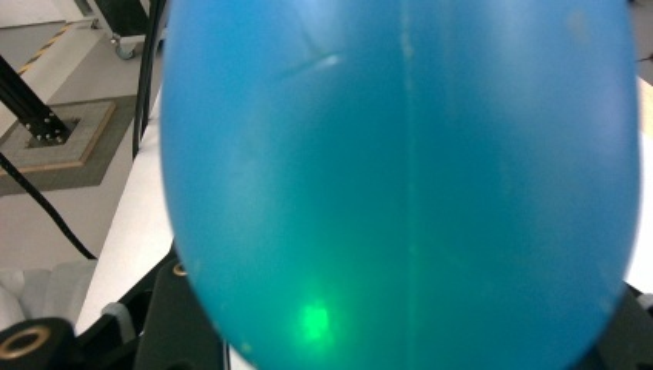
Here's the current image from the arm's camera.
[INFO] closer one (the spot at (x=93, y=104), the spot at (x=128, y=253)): spot at (x=128, y=253)
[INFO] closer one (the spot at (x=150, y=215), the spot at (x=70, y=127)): spot at (x=150, y=215)
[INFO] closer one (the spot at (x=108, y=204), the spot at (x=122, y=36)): spot at (x=108, y=204)
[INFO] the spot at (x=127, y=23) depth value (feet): 6.1
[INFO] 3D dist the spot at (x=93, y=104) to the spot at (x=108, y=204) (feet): 2.0
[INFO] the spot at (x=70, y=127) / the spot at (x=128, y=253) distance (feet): 5.0
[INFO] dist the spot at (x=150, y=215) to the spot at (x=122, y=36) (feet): 6.8
